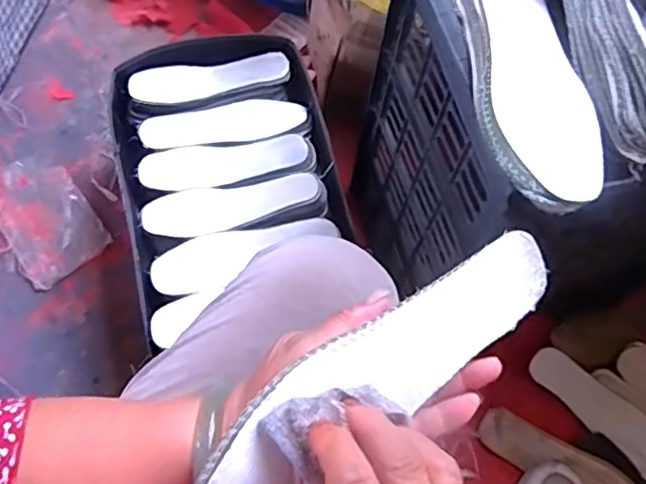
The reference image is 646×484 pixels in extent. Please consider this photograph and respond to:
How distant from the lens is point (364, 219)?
91.5 centimetres

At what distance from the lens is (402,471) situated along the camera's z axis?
10.50 inches

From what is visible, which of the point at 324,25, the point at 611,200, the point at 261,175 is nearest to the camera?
the point at 611,200

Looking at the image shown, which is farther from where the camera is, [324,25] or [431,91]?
[324,25]

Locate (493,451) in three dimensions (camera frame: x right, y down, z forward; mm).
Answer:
(215, 262, 821)

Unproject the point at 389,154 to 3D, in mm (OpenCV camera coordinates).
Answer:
(82, -113, 758)

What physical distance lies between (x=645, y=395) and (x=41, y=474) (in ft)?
2.649

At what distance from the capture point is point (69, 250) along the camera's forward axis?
897 millimetres

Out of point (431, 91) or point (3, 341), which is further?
point (3, 341)

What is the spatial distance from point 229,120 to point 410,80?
1.004 feet

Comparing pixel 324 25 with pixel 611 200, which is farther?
pixel 324 25

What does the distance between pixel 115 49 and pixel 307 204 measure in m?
0.554

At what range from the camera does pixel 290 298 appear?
17.26 inches

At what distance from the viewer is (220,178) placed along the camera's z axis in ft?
2.615

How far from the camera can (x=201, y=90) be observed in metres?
0.859

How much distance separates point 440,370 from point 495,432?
53.9cm

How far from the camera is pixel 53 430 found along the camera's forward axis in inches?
12.67

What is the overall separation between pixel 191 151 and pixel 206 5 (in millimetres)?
433

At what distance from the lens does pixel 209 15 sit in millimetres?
1104

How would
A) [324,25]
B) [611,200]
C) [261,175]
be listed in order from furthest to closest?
1. [324,25]
2. [261,175]
3. [611,200]

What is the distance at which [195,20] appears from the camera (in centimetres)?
109.8

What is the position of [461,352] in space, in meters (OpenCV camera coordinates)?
(0.075, 0.059, 0.348)

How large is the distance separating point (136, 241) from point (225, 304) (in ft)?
1.105
